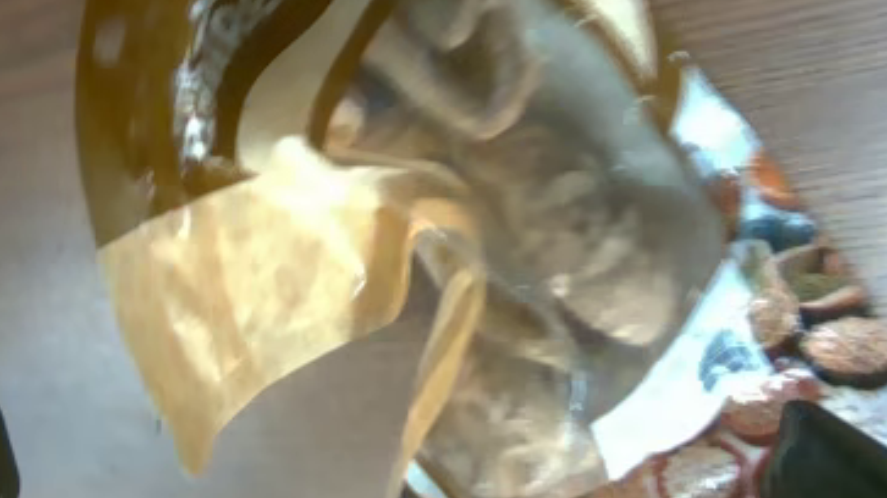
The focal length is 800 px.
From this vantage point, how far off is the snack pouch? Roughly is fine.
15 cm

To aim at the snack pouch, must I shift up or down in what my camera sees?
Up

